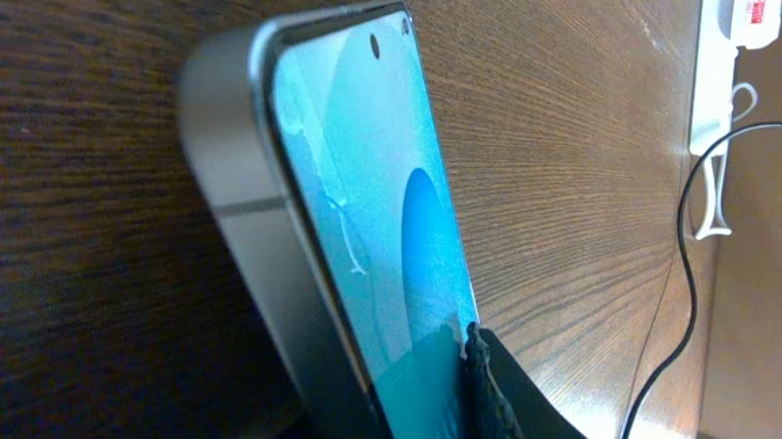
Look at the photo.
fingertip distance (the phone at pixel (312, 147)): 6.2 centimeters
